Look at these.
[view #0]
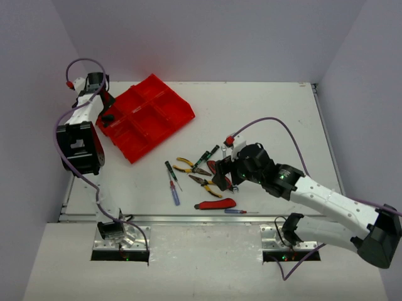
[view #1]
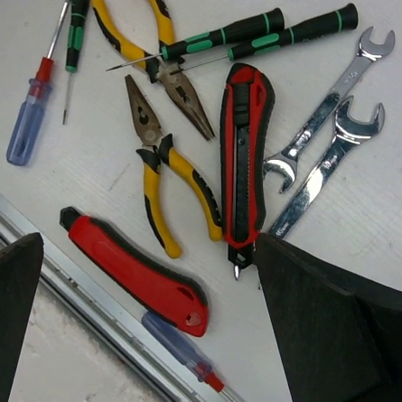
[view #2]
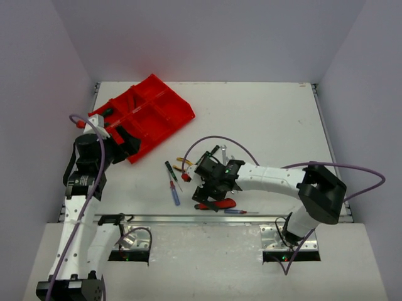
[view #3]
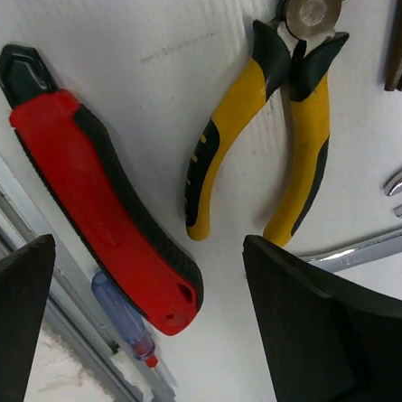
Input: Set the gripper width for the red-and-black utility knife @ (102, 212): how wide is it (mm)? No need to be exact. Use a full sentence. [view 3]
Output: The real-world width of the red-and-black utility knife @ (102, 212) is close to 32 millimeters.
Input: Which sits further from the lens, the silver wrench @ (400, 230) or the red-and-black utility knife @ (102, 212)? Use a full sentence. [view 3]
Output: For the red-and-black utility knife @ (102, 212) versus the silver wrench @ (400, 230), the deeper object is the silver wrench.
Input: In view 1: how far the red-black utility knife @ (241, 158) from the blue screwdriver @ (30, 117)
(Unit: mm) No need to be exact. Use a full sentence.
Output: From the red-black utility knife @ (241, 158) to the blue screwdriver @ (30, 117) it is 192 millimeters.
